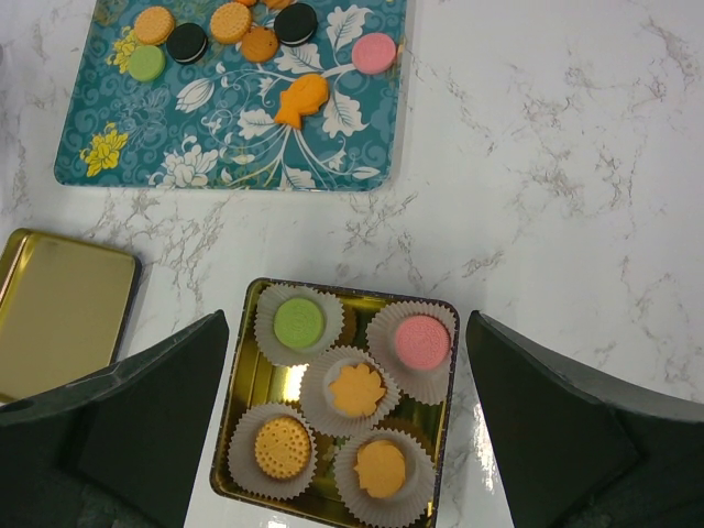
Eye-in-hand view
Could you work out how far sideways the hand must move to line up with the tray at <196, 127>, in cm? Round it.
Looks like 16 centimeters to the left.

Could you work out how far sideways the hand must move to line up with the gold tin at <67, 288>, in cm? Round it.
Looks like 30 centimeters to the left.

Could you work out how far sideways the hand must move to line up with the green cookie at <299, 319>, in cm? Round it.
Looks like 4 centimeters to the left.

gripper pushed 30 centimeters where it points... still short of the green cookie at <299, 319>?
No

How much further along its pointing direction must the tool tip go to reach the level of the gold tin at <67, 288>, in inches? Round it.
Still 8 inches.

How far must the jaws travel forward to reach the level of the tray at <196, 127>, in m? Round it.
I'd say 0.33 meters.

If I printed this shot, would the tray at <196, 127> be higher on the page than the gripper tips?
Yes.

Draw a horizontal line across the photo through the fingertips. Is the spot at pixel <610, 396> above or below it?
In the photo, the spot at pixel <610, 396> is below the fingertips.

